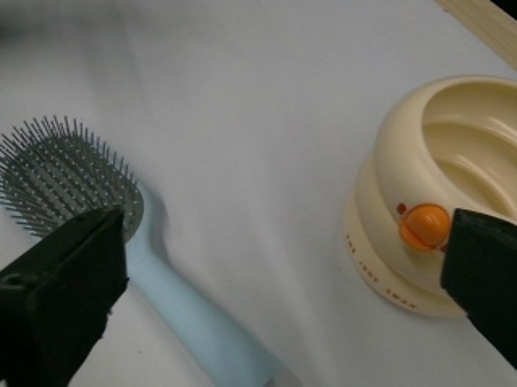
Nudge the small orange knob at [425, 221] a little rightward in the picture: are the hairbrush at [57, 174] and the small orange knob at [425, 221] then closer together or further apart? Further apart.
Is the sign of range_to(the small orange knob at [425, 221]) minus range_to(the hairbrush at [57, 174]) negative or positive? Negative.
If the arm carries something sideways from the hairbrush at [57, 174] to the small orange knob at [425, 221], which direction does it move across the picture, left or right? Right.
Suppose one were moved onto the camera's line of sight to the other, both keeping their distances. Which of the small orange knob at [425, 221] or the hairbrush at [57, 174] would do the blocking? The small orange knob.
